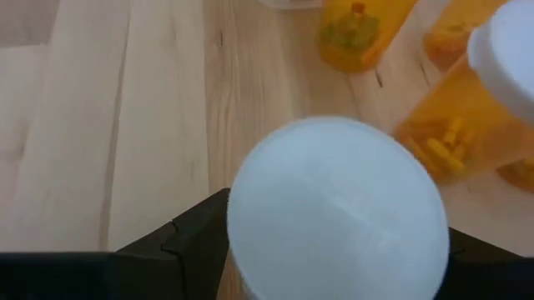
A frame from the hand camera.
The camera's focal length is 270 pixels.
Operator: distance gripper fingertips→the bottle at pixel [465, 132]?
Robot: 6.7 centimetres
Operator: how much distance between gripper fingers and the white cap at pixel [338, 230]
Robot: 5.6 centimetres
